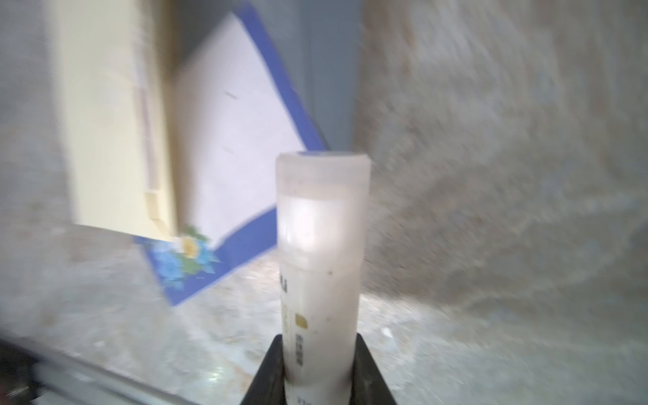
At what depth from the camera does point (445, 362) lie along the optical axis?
131 millimetres

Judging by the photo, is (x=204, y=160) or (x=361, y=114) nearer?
(x=361, y=114)

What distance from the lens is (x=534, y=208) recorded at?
0.354ft

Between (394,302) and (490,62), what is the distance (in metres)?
0.122

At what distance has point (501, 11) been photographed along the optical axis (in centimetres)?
10.0

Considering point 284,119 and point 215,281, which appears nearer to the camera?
point 284,119

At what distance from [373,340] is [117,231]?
8.41 inches

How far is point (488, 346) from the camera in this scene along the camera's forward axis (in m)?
0.123

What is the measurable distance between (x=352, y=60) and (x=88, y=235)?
9.82 inches

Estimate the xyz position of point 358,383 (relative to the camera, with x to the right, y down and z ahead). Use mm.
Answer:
(13, 42, 62)

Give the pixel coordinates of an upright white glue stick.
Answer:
(321, 252)

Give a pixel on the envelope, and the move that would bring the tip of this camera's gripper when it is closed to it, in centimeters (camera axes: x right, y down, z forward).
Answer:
[105,105], offset (-15.3, -13.0, 7.5)

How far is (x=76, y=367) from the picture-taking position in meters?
0.240

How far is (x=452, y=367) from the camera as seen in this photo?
0.130m

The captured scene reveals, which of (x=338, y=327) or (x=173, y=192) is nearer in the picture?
(x=338, y=327)

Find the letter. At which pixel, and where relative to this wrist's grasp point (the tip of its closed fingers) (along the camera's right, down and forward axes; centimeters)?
(238, 140), offset (-4.5, -9.6, 4.7)

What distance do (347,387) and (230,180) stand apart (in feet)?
0.412

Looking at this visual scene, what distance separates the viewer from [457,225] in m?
0.118

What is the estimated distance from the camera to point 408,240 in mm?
126

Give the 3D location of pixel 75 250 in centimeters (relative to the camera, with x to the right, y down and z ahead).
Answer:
(-21.8, 2.7, 20.9)
